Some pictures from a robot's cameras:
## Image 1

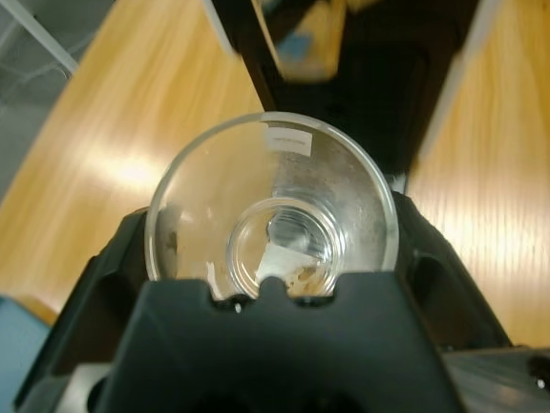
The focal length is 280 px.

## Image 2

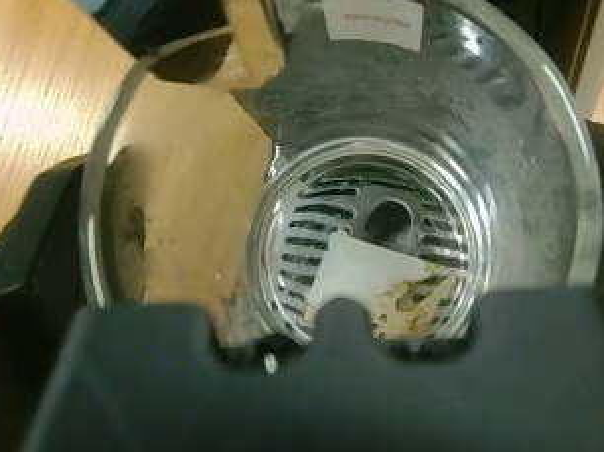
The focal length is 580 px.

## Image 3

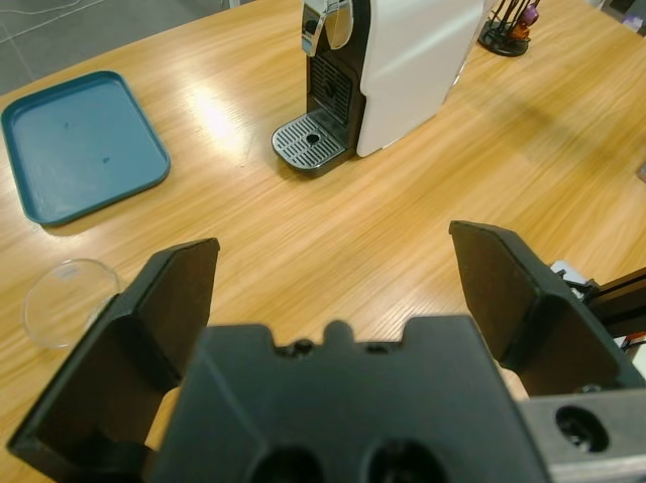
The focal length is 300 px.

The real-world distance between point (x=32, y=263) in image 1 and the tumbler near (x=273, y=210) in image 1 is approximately 28.2 cm.
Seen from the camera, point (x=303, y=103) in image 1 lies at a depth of 14.5 cm.
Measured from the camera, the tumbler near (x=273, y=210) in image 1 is 12.2 cm away.
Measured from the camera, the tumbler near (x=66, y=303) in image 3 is 30.7 cm away.
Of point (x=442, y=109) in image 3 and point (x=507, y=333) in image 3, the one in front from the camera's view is point (x=507, y=333) in image 3.
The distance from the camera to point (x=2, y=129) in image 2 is 26.2 cm.
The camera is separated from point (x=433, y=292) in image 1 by 8.2 cm.
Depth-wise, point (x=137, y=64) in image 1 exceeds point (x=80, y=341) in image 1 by 27.7 cm.
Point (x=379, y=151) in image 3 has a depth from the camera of 43.6 cm.
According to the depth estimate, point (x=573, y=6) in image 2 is 9.0 cm from the camera.
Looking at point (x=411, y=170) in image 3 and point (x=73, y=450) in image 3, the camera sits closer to point (x=73, y=450) in image 3.
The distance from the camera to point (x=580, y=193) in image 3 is 43.5 cm.
